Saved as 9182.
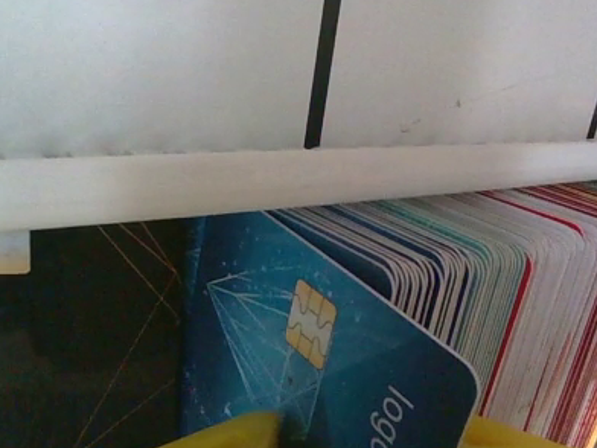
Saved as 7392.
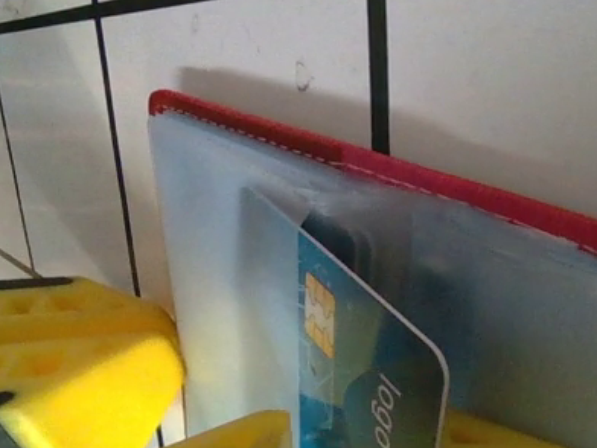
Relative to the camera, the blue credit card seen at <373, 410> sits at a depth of 0.078 meters.
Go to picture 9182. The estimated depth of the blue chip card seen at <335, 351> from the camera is 0.079 meters.
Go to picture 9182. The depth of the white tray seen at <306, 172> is 0.088 meters.
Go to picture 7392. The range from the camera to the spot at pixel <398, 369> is 0.072 meters.
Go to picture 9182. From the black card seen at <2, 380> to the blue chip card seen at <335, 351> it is 0.058 meters.
